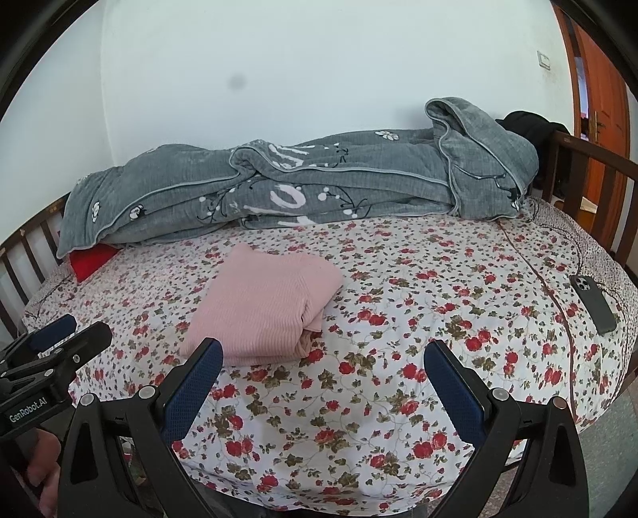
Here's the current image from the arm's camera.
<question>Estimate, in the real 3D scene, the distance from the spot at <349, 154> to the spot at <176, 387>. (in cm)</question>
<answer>72.3</answer>
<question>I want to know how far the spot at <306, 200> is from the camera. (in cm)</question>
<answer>63.1</answer>
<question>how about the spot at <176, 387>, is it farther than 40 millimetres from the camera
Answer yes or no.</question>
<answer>yes</answer>
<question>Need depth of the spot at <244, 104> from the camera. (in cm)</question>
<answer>77.3</answer>
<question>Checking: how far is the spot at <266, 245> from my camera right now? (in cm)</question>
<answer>60.1</answer>
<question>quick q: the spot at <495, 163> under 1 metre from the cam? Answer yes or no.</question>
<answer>yes</answer>
